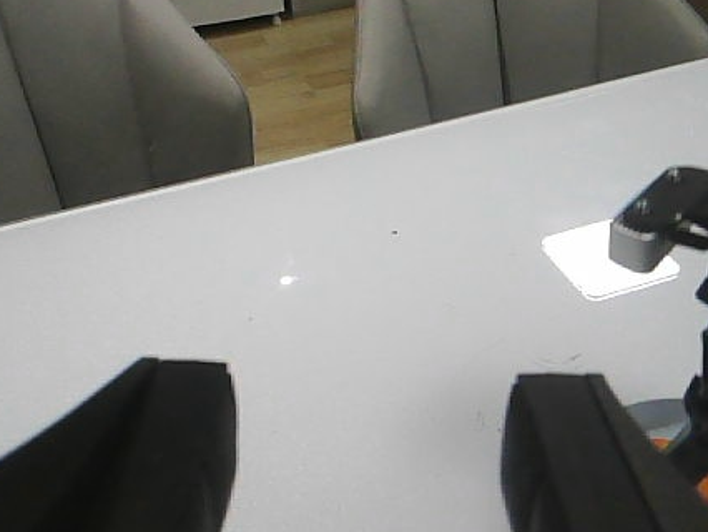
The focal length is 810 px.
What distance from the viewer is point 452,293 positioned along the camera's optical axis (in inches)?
26.80

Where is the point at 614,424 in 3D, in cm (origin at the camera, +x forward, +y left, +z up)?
(9.9, -3.2, -1.9)

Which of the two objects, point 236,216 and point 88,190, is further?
point 88,190

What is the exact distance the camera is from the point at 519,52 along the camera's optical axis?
1.098 m

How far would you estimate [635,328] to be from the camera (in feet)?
2.050

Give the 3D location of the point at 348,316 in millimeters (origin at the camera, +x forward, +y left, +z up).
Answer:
(671, 5, -42)

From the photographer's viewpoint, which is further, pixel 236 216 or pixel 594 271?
pixel 236 216

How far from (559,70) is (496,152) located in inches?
11.96

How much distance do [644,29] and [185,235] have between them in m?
0.654

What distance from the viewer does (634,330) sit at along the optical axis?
623mm

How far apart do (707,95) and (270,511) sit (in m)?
0.703

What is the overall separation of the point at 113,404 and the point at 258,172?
0.785 meters

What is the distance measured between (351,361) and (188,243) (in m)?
0.237

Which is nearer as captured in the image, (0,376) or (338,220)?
(0,376)

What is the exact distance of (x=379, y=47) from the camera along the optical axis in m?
1.001

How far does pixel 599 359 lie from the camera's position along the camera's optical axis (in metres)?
0.601

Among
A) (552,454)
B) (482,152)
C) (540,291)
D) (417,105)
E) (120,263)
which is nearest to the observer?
(552,454)

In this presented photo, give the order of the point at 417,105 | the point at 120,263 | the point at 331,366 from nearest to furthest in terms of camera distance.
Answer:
the point at 331,366, the point at 120,263, the point at 417,105

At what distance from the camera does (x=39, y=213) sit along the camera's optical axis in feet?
3.583

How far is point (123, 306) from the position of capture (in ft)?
2.329

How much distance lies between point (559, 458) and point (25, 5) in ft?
3.555

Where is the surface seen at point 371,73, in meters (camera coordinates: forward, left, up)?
(0.990, -0.021, 0.235)

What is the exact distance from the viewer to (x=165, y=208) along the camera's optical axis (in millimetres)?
833
